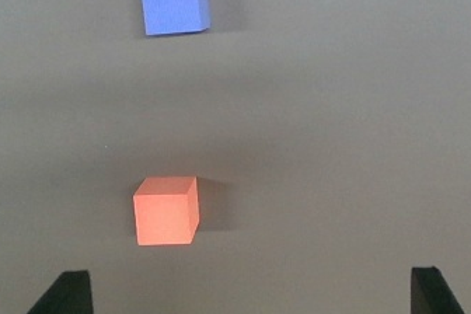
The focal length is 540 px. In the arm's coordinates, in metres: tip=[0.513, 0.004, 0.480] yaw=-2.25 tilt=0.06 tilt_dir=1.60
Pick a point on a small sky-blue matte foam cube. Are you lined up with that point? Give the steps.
Small sky-blue matte foam cube: pixel (174, 0)
Going straight down, the gripper lands at: (294, 67)
Error right in the image ≈ -0.122 m
Error up in the image ≈ 0.080 m
Image right, in the arm's axes = (cos(yaw), sin(yaw)) = (cos(-2.25), sin(-2.25)) = (-0.628, -0.778)
Image up, in the arm's axes = (-sin(yaw), cos(yaw)) = (0.778, -0.628)
Move = error right × image right + error up × image up = -0.122 × (-0.628, -0.778) + 0.080 × (0.778, -0.628) = (0.139, 0.045) m
Target = tip + move = (0.513, 0.004) + (0.139, 0.045) = (0.652, 0.049) m
Length of the move = √(0.139² + 0.045²) = 0.146 m
Lined up (within 0.02 m)? 0.146 ≥ 0.02, so no
